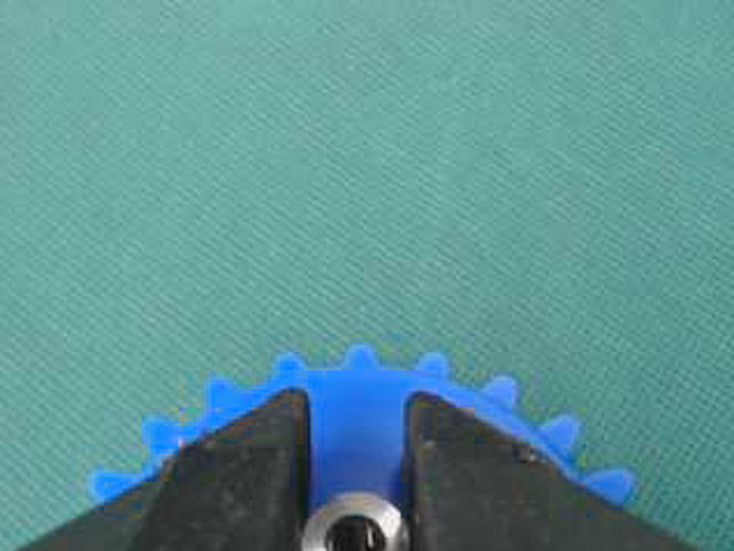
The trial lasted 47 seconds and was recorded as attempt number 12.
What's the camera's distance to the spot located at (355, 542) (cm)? 13.4
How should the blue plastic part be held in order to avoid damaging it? Gently, without forcing its teeth
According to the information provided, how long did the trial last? 47 seconds
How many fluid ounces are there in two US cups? There are 16 US fluid ounces in two US cups.
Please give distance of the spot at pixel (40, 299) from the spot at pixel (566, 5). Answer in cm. 10.3
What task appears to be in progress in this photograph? Gripping or positioning a gear
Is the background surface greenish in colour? Yes, it is
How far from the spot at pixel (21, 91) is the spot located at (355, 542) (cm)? 14.6
